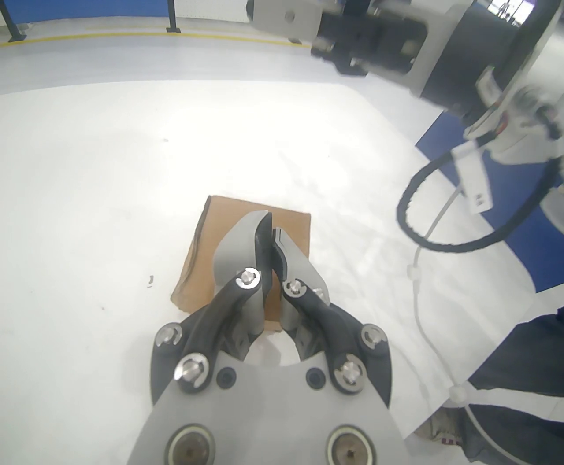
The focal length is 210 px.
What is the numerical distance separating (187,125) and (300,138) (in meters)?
0.19

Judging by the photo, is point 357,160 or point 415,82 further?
point 357,160

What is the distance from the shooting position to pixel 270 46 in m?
2.38

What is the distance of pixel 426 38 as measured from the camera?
0.340 ft

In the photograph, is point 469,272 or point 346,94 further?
point 346,94

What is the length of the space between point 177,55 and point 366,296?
8.325 ft

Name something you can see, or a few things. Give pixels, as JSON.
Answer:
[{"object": "flat brown carton", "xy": [210, 219]}]

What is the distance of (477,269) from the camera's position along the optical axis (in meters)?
0.29

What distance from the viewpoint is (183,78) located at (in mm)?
1650

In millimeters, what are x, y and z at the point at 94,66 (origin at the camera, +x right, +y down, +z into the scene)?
(-1425, -1309, 1524)

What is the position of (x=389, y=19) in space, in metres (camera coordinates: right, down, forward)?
(0.063, -0.115, 0.104)

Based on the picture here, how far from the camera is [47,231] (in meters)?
0.20

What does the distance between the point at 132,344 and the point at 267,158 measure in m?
0.28

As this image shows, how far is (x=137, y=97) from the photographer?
0.34 meters

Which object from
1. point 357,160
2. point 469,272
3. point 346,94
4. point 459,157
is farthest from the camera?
point 346,94

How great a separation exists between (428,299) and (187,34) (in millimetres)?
3116

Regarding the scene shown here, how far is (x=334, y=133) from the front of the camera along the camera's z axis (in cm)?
40.1

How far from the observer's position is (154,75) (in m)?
1.59
